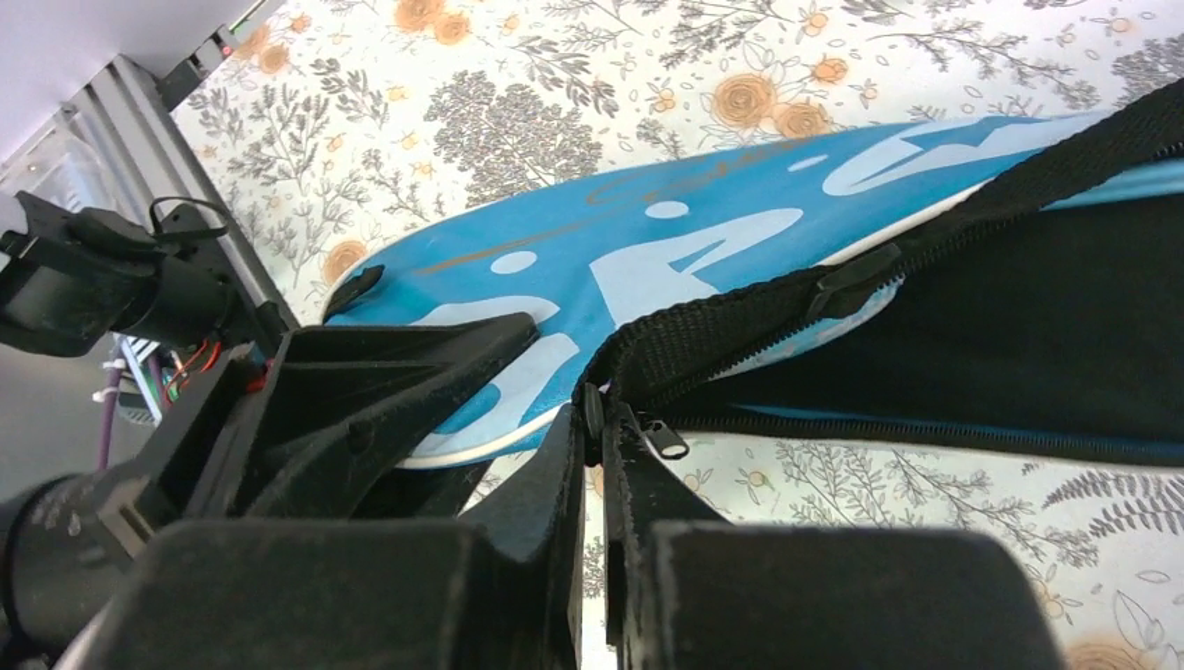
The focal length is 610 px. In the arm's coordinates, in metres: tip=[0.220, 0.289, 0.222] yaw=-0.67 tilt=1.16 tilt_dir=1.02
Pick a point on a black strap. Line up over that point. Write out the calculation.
Black strap: at (676, 342)
Where the gripper would land: (699, 466)
Offset right in the picture ≈ 0.021 m (measured parallel to the ground, though from here the point appears left of the landing spot)
Offset up in the picture ≈ 0.017 m
Picture right, in the arm's axes = (cos(yaw), sin(yaw)) = (cos(-0.67), sin(-0.67)) = (0.784, -0.621)
Picture up, in the arm's axes = (-sin(yaw), cos(yaw)) = (0.621, 0.784)
Move = offset right * picture right + offset up * picture up = 0.021 * (0.784, -0.621) + 0.017 * (0.621, 0.784) = (0.027, 0.000) m
New position = tip + move = (0.220, 0.289) + (0.027, 0.000) = (0.247, 0.289) m
Length of the move = sqrt(0.027^2 + 0.000^2) = 0.027 m
Lined up already (within 0.02 m)? 0.027 >= 0.02, so no
